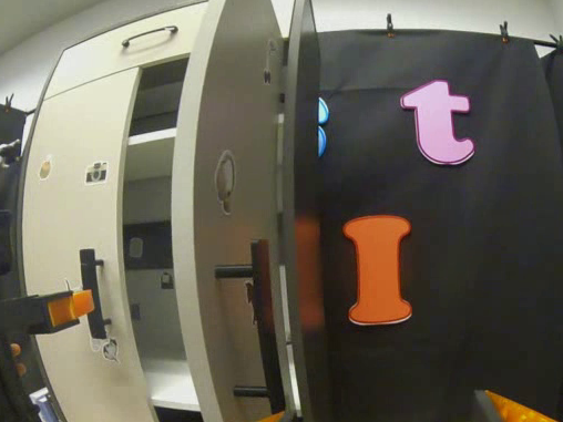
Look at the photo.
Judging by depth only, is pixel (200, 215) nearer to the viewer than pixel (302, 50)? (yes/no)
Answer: yes
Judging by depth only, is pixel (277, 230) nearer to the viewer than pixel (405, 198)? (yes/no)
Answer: yes
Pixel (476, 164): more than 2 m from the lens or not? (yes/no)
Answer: no
